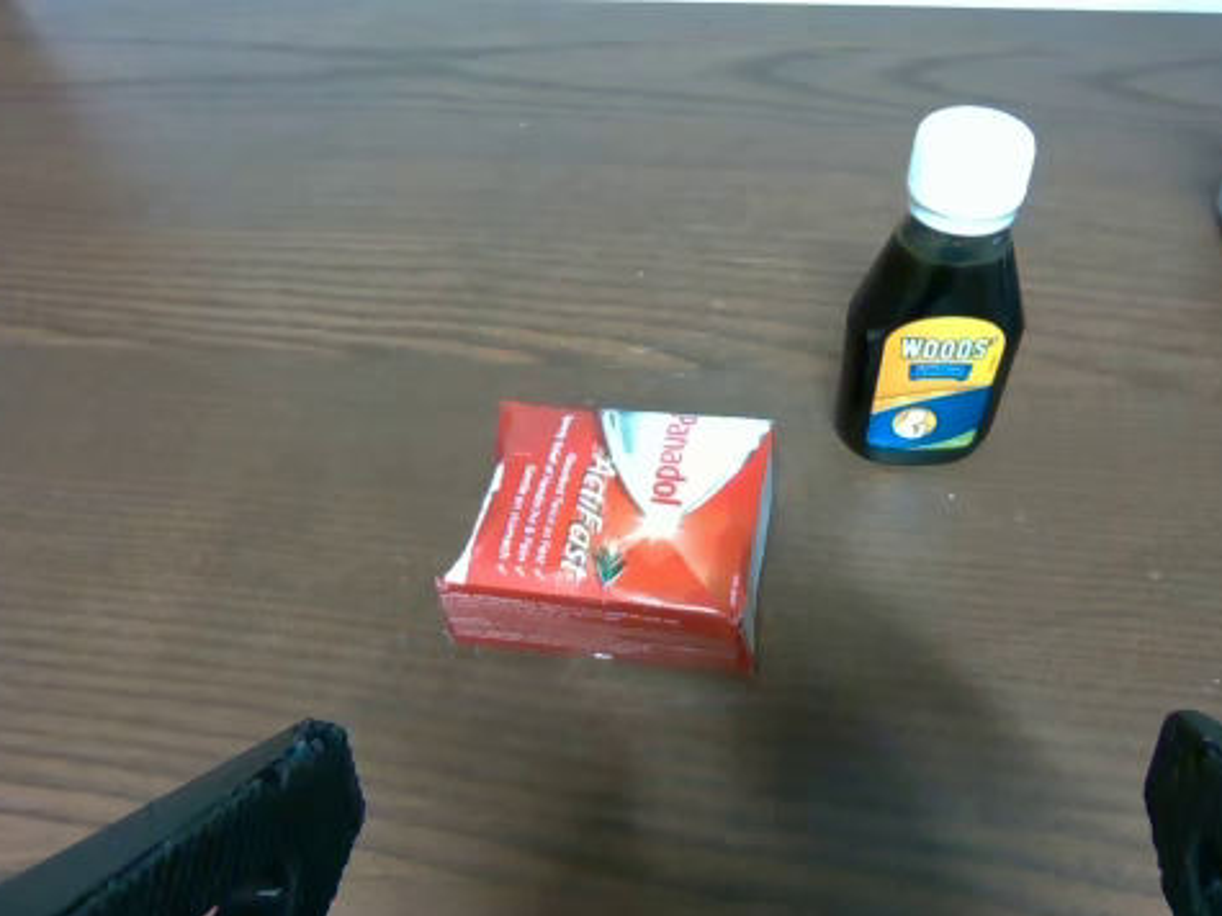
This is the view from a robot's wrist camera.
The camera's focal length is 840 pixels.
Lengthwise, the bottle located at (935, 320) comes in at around 0.112 meters.
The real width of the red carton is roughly 0.077 meters.
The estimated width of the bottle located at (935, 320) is 0.044 meters.
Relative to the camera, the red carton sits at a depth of 0.219 meters.
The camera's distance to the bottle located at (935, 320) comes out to 0.234 meters.
